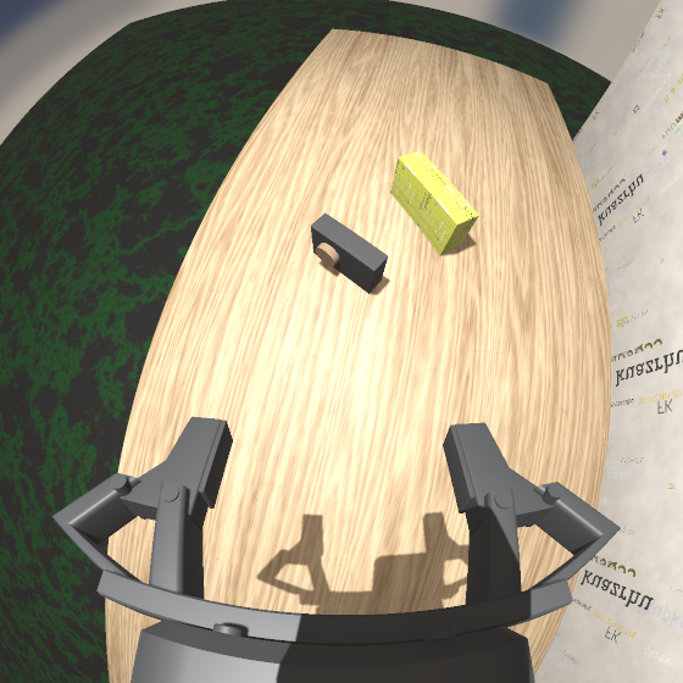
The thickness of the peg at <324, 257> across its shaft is 25 mm.
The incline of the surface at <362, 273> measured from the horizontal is 90 deg.
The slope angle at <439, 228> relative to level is 90 deg.
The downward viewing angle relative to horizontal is 74 deg.
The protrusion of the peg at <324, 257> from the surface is 8 mm.
